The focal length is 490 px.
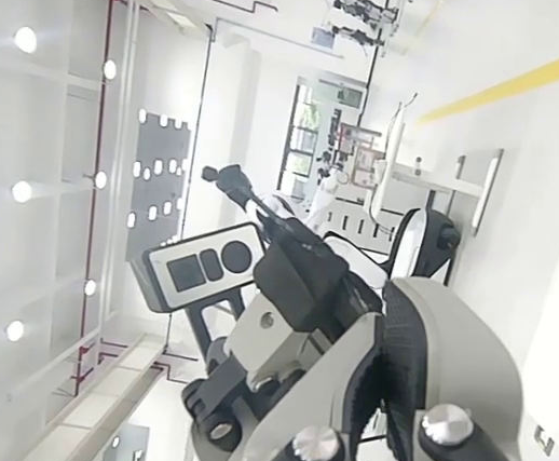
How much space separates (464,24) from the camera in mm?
4258

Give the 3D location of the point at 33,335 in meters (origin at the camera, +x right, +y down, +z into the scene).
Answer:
(-2.907, 1.379, 6.525)

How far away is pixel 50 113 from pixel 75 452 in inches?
160.84

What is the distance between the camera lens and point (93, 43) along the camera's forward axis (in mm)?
7450

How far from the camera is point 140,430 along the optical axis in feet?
22.647

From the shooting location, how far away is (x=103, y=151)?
7.513 metres

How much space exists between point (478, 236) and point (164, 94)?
6.092 meters

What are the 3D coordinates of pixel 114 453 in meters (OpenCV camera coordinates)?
(-2.225, 3.172, 6.870)

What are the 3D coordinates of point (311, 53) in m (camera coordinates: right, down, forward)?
(0.576, -2.488, 7.566)

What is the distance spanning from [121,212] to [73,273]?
1.062 m

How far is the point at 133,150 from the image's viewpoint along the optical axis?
7.655 m

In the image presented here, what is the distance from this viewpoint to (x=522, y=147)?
7.580 feet

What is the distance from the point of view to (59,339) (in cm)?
698.8

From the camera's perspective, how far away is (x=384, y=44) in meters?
7.138

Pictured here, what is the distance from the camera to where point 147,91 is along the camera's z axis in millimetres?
7762

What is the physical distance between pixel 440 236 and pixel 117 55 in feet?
20.549
